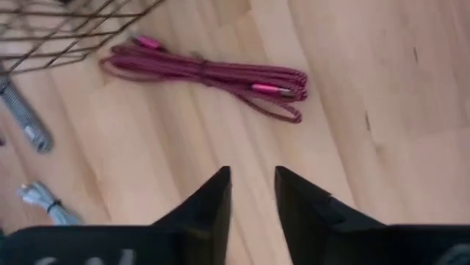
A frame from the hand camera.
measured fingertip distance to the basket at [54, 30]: 26.9 centimeters.
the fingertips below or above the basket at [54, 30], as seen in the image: Below.
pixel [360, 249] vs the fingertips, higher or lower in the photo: Lower.
